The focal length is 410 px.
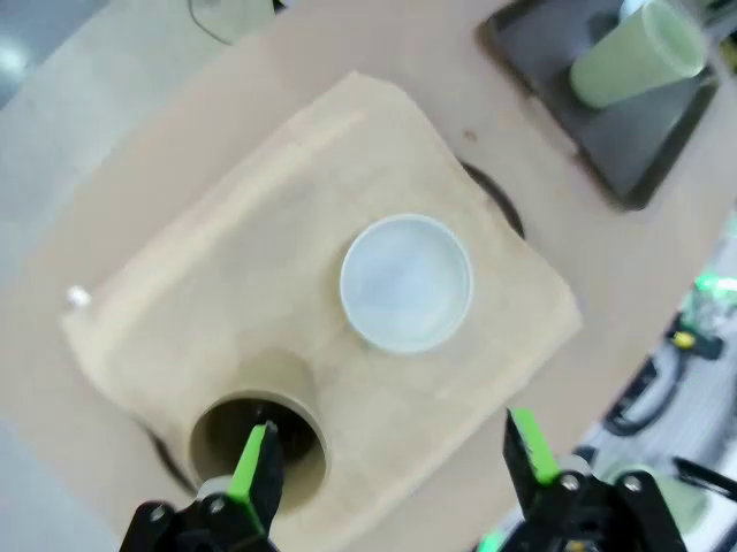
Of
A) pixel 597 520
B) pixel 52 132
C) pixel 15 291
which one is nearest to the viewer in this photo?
pixel 597 520

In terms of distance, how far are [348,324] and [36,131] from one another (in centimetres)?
148.2

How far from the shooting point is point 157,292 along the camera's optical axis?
0.35 m

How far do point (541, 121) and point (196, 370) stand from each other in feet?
1.47

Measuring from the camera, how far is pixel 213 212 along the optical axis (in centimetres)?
36.1

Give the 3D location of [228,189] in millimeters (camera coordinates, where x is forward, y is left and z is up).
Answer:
(362, 136, 102)

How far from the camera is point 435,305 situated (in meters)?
0.38

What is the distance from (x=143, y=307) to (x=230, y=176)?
148 millimetres

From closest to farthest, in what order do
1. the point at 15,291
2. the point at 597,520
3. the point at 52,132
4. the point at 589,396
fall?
the point at 597,520, the point at 15,291, the point at 589,396, the point at 52,132

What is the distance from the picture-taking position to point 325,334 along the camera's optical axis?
38.1cm

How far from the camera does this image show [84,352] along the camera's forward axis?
344 mm

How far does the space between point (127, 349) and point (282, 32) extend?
13.81 inches

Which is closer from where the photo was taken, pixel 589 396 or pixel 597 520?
pixel 597 520

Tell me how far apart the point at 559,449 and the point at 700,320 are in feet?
1.62

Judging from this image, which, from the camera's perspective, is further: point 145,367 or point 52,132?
point 52,132

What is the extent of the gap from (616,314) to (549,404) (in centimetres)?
13.8

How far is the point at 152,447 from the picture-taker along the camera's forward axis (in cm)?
36.2

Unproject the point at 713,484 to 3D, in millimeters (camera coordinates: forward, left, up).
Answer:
(475, -563, -310)

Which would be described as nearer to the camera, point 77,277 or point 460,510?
point 77,277

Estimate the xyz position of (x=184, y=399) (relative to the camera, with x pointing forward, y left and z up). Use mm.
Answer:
(360, 180, -96)

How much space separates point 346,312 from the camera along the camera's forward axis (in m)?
0.38

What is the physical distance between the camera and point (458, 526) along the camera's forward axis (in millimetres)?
427

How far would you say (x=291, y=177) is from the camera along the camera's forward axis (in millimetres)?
363
